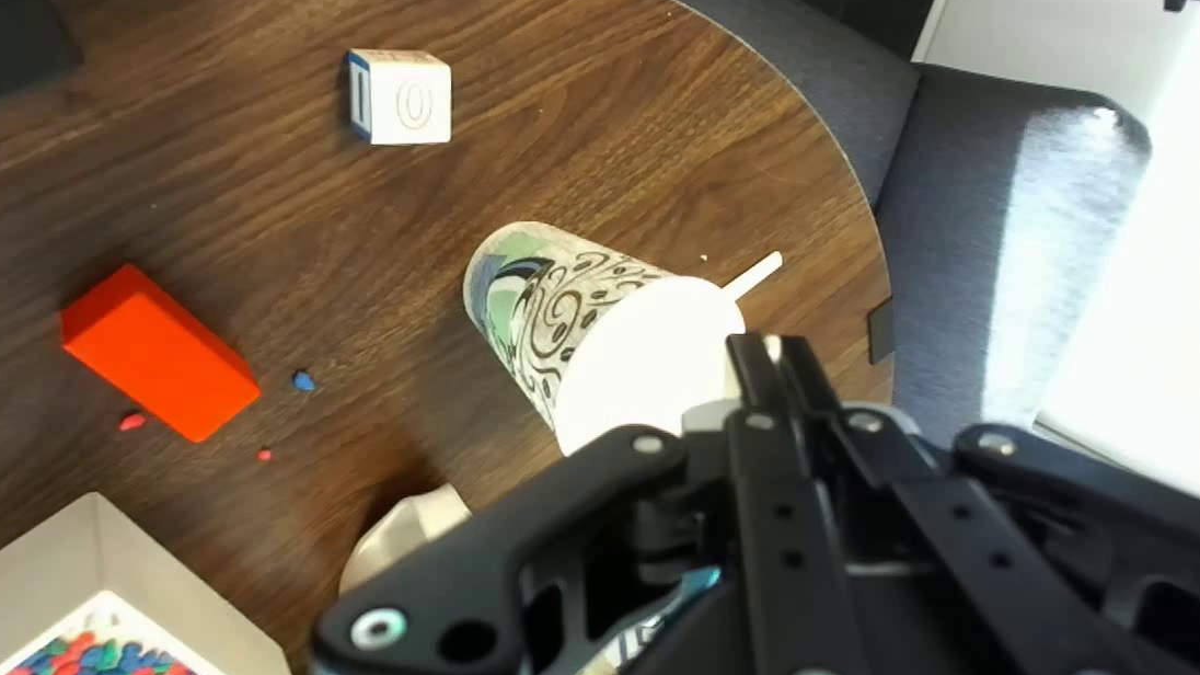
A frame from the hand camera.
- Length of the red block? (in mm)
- 66 mm.
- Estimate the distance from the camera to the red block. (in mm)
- 278 mm.
